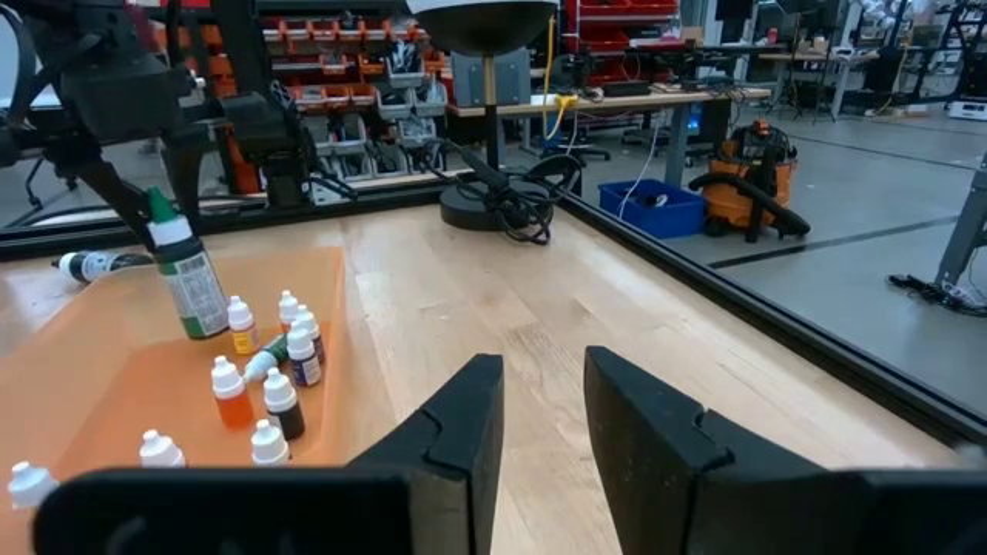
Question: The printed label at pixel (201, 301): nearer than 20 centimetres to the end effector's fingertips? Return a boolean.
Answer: false

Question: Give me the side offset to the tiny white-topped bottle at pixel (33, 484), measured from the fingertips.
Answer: Best guess: 0.229 metres left.

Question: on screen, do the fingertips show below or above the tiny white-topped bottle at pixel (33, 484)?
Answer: In the photo, the fingertips are above the tiny white-topped bottle at pixel (33, 484).

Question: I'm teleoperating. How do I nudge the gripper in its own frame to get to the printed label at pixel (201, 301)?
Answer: It's 0.234 metres left, 0.090 metres down and 0.247 metres forward in the gripper's frame.

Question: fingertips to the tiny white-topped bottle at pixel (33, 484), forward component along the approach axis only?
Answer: Estimated 0.087 metres.

